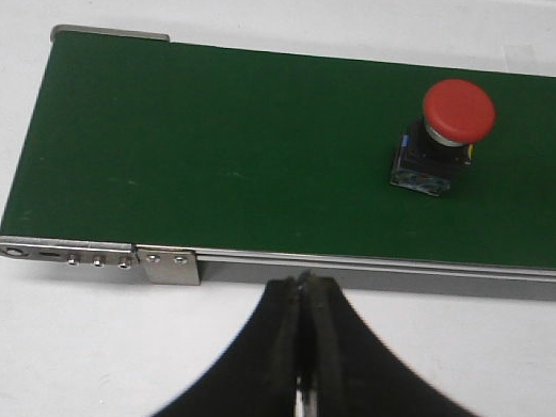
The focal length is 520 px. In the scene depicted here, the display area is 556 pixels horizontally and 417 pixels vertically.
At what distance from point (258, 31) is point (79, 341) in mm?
290

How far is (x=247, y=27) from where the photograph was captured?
0.462 m

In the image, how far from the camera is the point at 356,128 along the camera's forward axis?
0.347 meters

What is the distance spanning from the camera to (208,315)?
1.179 ft

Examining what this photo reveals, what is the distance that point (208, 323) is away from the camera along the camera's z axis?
35.7 cm

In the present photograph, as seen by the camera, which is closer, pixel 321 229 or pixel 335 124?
pixel 321 229

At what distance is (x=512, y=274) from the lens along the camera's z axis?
0.318 meters

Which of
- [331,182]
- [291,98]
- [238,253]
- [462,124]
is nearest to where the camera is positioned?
[462,124]

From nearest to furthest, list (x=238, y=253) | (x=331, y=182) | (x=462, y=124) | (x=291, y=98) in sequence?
1. (x=462, y=124)
2. (x=238, y=253)
3. (x=331, y=182)
4. (x=291, y=98)

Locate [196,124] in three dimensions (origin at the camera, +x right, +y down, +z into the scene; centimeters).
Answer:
(-5.2, -5.5, 33.9)

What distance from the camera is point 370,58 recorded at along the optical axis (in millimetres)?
460

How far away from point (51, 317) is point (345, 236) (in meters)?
0.199

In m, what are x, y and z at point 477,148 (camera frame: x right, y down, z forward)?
(0.134, -0.040, 0.347)

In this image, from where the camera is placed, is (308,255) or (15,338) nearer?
(308,255)

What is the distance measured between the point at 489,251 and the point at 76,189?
0.250 metres

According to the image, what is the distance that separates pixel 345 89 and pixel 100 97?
0.162 meters

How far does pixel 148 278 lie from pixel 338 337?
0.296 meters

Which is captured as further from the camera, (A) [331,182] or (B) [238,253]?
(A) [331,182]

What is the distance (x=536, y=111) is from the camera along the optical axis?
36.2cm

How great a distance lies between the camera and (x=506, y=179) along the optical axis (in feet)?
1.109

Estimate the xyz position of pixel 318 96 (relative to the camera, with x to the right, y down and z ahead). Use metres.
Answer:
(0.028, -0.077, 0.355)

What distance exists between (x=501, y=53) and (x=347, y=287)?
270mm

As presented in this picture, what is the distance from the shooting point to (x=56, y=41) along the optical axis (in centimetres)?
35.7
